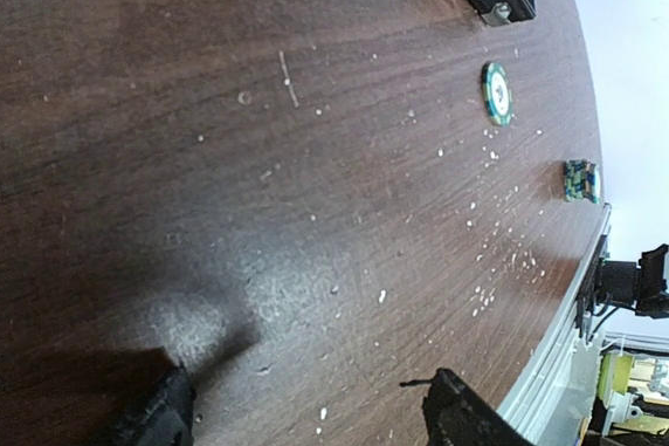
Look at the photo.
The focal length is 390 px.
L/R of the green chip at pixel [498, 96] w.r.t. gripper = Right.
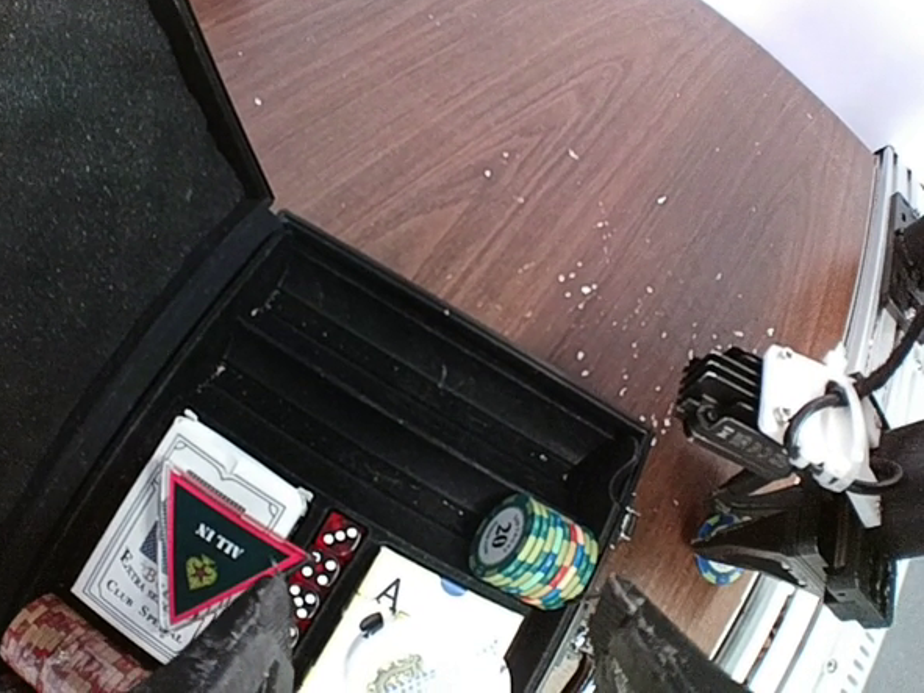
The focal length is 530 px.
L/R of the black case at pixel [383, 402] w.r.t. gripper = Left.
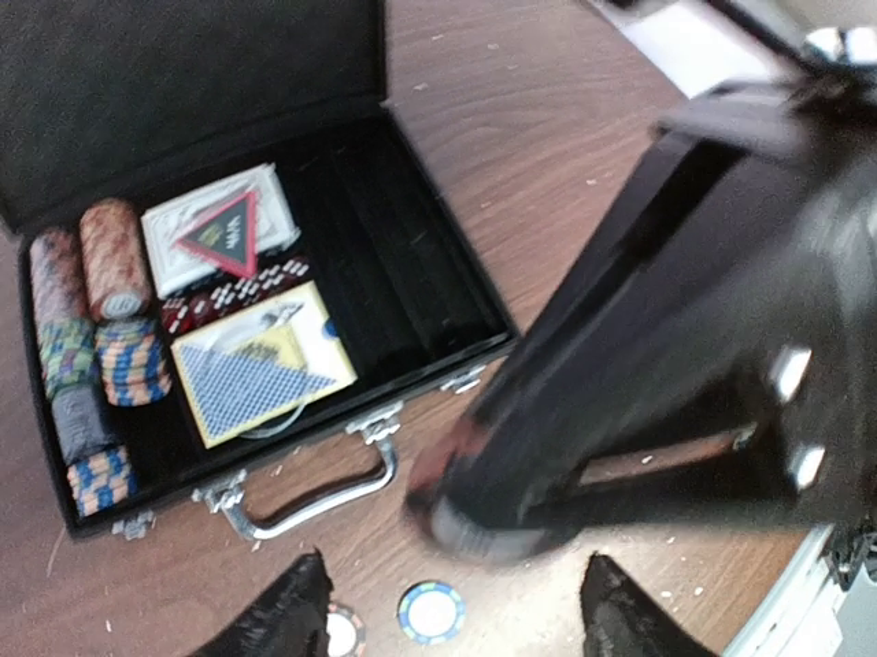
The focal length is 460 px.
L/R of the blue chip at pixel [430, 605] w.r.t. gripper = Left.
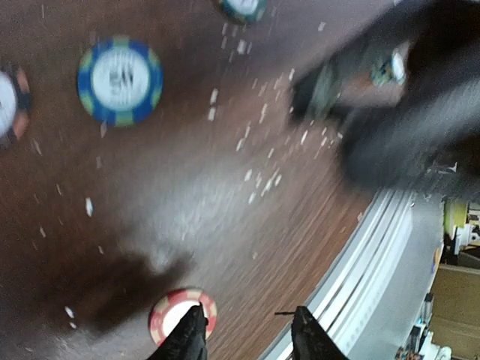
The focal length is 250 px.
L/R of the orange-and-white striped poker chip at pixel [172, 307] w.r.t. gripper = Left.
